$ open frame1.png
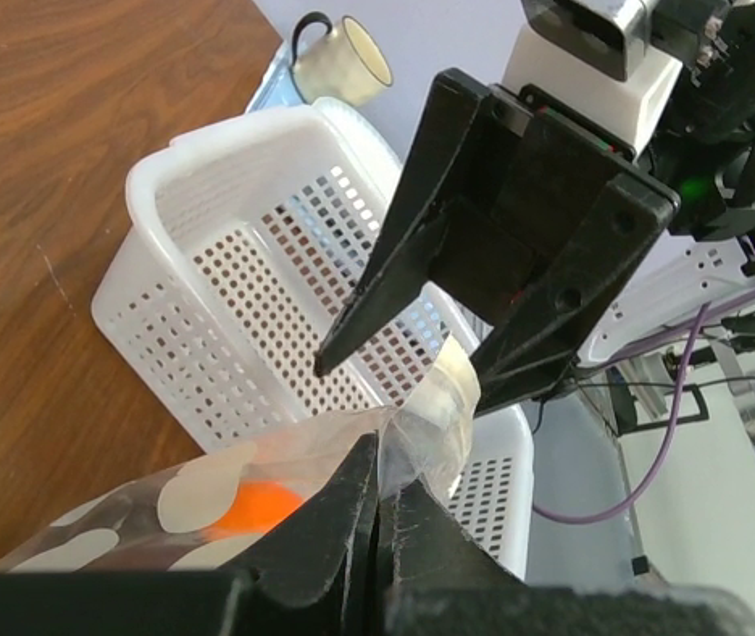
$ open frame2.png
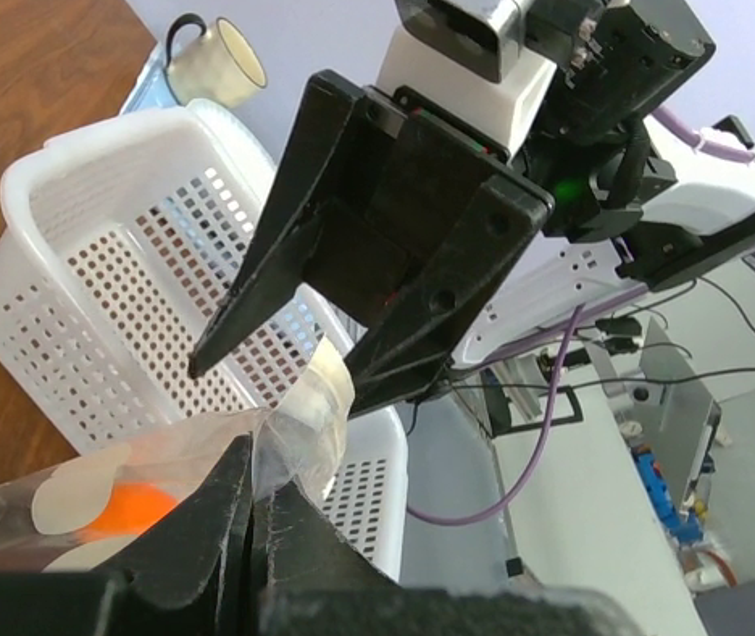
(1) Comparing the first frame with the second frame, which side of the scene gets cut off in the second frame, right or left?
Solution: Left
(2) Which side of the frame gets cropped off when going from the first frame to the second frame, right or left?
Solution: Left
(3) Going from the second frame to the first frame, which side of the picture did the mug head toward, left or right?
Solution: Right
